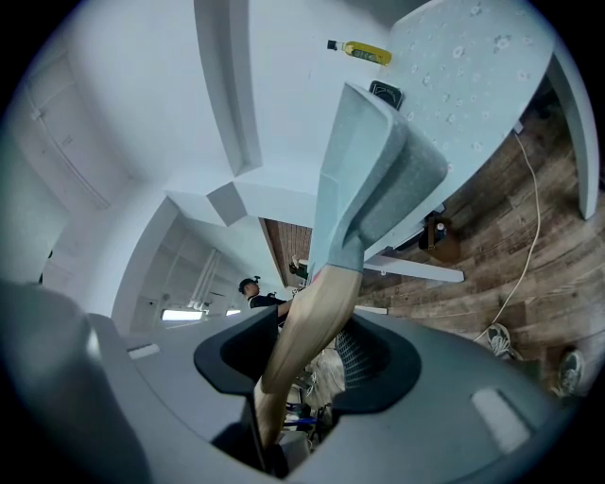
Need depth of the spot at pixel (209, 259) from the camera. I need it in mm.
2729
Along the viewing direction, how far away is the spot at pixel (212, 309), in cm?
309.7
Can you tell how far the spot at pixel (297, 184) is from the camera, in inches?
33.1
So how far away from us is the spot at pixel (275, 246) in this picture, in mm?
2084
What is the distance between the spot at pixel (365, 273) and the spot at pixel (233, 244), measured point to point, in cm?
196.9
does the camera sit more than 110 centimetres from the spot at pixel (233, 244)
yep
